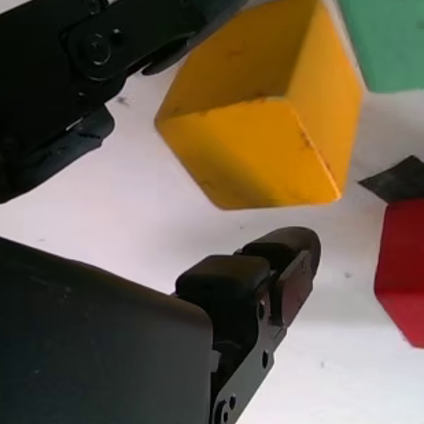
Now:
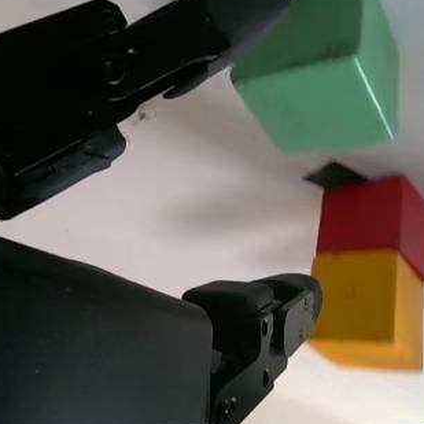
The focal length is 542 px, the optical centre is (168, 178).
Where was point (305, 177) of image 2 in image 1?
[362, 182]
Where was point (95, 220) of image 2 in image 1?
[80, 218]
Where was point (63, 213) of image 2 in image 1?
[43, 204]
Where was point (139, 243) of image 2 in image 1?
[131, 255]
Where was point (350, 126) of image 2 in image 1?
out of view
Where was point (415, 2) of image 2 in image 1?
out of view
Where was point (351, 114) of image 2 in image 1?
out of view
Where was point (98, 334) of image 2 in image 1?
on the gripper
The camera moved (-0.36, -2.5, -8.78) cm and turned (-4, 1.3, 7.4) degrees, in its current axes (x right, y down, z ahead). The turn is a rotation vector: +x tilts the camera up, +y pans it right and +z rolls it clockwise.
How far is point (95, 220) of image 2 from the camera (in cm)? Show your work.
Match in image 1: (80, 218)
Lens distortion: small
Corrected for the turn = (80, 218) rotated by (4, -1.3, -7.4) degrees = (71, 192)
Disparity in y = 192 - 220 = -28 px
Pixels from centre = 192 - 178 = 14 px
Depth = (focal length * move down - pixels from centre * move ahead) / disparity = (542 * (-2.5) - 14 * (-8.78)) / (-28) = (-1355 - (-122.92)) / (-28) = -1232.08 / (-28) = 44.0 cm
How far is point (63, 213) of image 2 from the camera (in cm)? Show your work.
Match in image 1: (43, 204)
Lens distortion: small
Corrected for the turn = (43, 204) rotated by (4, -1.3, -7.4) degrees = (32, 183)
Disparity in x = 32 - 63 = -31 px
Pixels from centre = 32 - 168 = -136 px
Depth = (focal length * move right - pixels from centre * move ahead) / disparity = (542 * (-0.36) - (-136) * (-8.78)) / (-31) = (-195.12 - 1194.08) / (-31) = -1389.2 / (-31) = 44.8 cm
